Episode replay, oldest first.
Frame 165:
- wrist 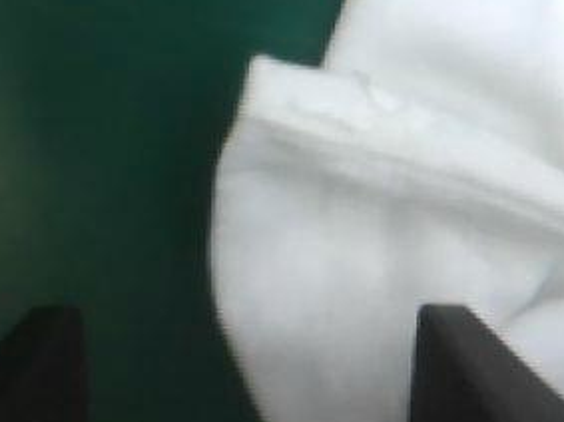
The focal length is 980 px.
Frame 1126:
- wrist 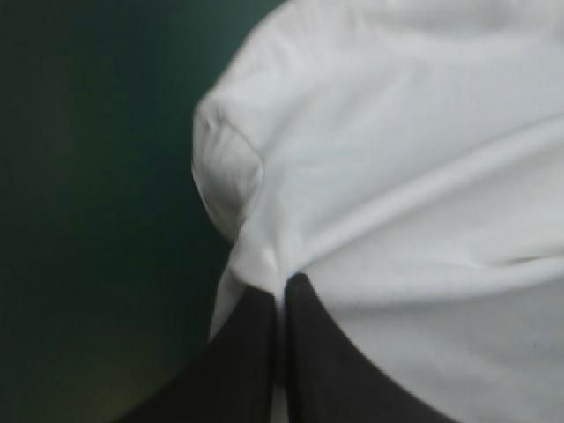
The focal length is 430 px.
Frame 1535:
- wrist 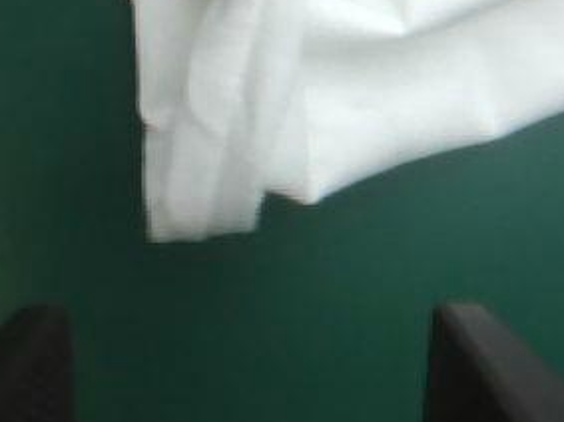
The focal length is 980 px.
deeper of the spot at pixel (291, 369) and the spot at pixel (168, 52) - The spot at pixel (291, 369).
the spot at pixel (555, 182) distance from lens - 22 centimetres.
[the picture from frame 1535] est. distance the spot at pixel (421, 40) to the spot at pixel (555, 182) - 5 centimetres.
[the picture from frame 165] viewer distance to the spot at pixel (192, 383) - 17 centimetres.
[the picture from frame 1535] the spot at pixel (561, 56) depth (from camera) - 21 centimetres.
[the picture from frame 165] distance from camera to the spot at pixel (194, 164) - 15 centimetres.
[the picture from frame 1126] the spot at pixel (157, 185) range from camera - 33 centimetres.
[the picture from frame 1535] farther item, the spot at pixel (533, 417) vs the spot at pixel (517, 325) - The spot at pixel (517, 325).
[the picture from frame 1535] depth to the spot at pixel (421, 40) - 21 centimetres.
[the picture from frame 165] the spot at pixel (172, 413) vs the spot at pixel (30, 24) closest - The spot at pixel (30, 24).
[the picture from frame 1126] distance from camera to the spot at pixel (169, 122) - 34 centimetres.
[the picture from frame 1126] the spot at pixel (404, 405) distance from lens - 6 centimetres.
